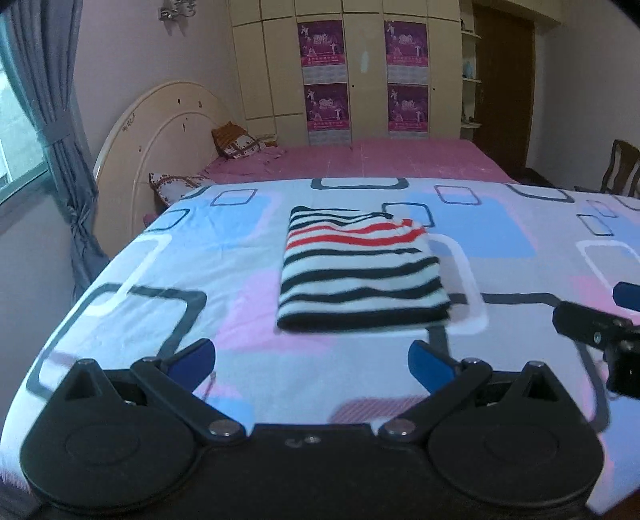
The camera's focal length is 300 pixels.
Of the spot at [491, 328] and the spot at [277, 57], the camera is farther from the spot at [277, 57].
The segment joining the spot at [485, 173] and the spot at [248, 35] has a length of 7.5 feet.
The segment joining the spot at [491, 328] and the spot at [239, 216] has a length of 1.8 feet.
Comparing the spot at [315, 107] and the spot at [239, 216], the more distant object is the spot at [315, 107].
